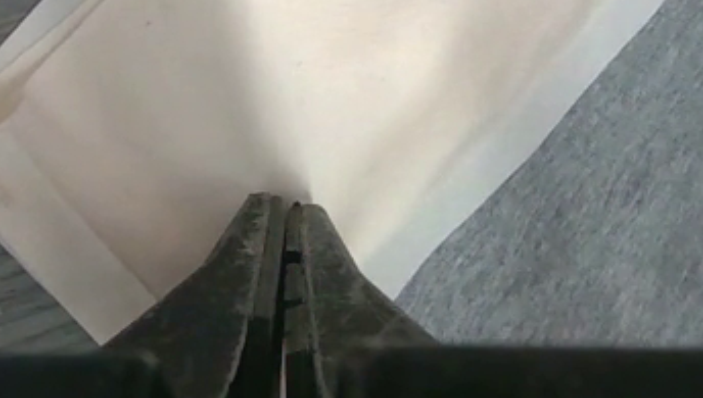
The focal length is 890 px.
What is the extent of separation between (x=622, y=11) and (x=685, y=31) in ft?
0.05

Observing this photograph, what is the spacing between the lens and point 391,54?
5.96 inches

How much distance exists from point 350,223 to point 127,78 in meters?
0.05

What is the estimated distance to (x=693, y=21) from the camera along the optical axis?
0.17 metres

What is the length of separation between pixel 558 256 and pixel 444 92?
0.04 metres

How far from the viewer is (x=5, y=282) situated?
0.14m

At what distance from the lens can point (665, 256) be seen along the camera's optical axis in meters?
0.18

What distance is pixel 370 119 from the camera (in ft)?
0.50

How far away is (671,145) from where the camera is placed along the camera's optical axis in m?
0.18

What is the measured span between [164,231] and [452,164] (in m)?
0.05

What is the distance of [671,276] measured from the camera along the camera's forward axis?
18.3 cm

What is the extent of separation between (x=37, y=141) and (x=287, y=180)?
1.62 inches

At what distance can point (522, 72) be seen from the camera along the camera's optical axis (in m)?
0.16

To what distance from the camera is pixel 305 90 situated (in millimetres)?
147

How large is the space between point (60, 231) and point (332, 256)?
0.161 feet

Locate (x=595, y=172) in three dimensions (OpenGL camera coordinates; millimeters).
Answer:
(46, 5, -172)

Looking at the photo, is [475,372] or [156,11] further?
[156,11]

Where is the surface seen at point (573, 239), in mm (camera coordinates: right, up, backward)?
(42, -7, -174)

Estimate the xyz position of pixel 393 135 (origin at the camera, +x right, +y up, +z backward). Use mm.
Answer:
(7, 11, -155)
